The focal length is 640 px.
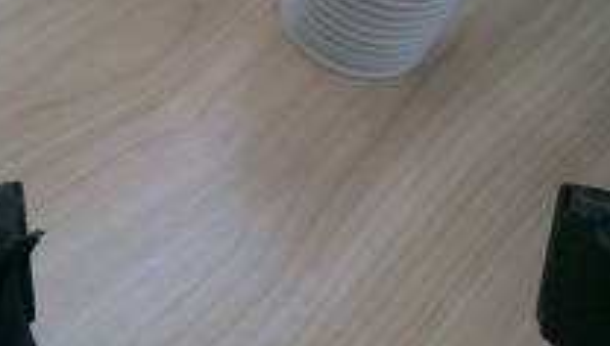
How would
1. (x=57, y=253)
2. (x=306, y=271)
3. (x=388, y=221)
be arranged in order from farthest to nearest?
(x=388, y=221), (x=306, y=271), (x=57, y=253)

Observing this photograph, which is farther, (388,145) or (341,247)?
(388,145)

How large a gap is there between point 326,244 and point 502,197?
3.23 inches

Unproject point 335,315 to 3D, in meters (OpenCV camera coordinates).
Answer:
(0.011, 0.051, 0.229)

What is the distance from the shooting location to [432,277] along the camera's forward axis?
24.7 cm

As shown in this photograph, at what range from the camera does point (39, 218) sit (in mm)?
218

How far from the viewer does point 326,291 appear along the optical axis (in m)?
0.233

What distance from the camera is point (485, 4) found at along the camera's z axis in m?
0.337

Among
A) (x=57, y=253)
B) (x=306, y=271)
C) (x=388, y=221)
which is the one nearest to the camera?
(x=57, y=253)

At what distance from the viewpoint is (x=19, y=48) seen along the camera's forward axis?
254mm

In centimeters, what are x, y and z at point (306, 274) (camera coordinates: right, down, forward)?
(0.0, 3.7, 23.4)

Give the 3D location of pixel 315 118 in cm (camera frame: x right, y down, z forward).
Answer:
(0.3, -2.3, 27.3)

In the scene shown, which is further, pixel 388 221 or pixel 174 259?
pixel 388 221

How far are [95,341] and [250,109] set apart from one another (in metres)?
0.115

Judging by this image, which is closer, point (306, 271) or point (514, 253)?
point (306, 271)

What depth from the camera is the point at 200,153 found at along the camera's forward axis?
9.81 inches

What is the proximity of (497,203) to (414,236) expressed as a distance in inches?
1.65

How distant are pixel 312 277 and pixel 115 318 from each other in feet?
0.238

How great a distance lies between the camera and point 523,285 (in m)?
0.256

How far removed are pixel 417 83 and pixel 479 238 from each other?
0.078 metres

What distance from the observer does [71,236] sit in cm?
21.8

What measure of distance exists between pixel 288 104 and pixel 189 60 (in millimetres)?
47

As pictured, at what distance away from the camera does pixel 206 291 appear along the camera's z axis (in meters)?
0.221
